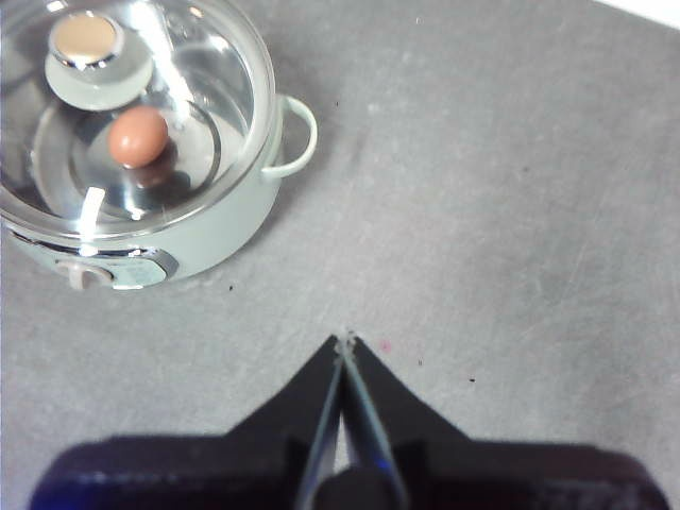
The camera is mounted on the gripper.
Please tell me the depth of the reddish-brown egg seen at (138,136) as seen from the camera. Answer: Approximately 399 mm
camera to the pot seen at (227,230) distance pls Answer: Approximately 385 mm
Estimate the distance that separates the reddish-brown egg seen at (138,136) and the pot seen at (227,230). Answer: Approximately 111 mm
Give the depth of the lid seen at (217,79) relative to the camera. Answer: Approximately 420 mm
